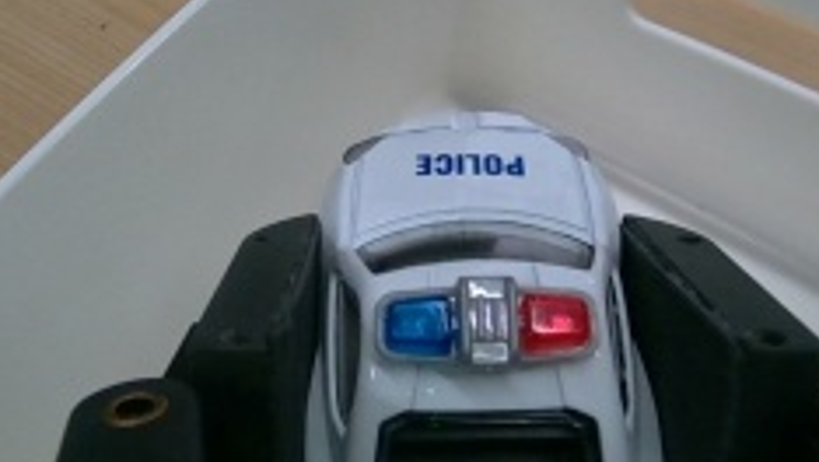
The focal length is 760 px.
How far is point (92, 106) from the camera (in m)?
0.155
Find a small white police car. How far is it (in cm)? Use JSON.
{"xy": [484, 460], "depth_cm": 8.3}
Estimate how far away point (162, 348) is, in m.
0.211
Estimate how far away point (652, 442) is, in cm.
8.7
